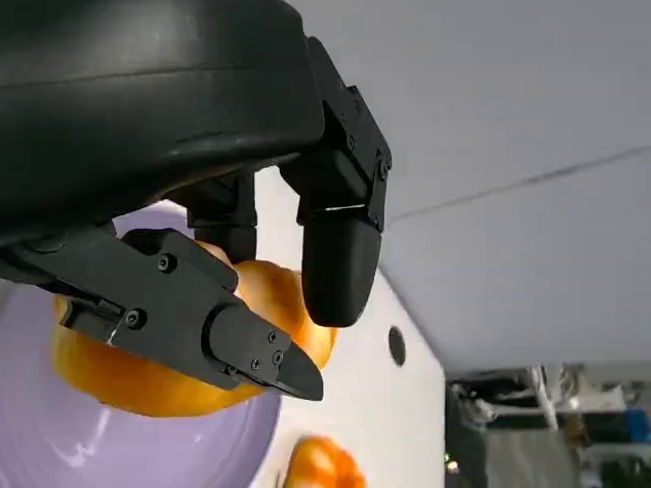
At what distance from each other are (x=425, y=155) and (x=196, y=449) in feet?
1.04

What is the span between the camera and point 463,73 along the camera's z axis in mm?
338

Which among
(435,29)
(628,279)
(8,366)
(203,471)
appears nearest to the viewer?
(8,366)

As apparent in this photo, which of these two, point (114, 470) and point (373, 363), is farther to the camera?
point (373, 363)

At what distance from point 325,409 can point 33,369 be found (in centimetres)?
24.4

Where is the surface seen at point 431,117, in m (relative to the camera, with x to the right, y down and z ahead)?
(0.097, -0.117, 0.369)

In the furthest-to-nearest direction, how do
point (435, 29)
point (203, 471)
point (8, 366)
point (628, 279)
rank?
point (628, 279)
point (435, 29)
point (203, 471)
point (8, 366)

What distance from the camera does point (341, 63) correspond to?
354 mm

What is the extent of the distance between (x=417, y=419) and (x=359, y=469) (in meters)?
0.16

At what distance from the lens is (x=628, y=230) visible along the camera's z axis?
0.40 meters

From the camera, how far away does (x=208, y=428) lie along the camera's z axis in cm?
26.1

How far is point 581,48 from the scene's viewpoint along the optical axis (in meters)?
0.31

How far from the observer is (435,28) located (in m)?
0.32

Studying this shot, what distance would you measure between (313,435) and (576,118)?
0.35 meters

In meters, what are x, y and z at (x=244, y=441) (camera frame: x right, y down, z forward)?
(-0.055, 0.133, 0.270)

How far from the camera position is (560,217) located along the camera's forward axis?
41.0 cm

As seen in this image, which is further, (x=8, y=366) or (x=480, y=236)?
(x=480, y=236)

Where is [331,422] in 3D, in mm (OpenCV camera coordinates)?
(6, 165, 370)

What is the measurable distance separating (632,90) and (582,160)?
66 mm

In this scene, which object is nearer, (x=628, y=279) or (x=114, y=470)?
(x=114, y=470)

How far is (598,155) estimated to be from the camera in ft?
1.17

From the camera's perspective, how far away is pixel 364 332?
46.8 cm

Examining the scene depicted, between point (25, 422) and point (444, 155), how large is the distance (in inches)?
14.50
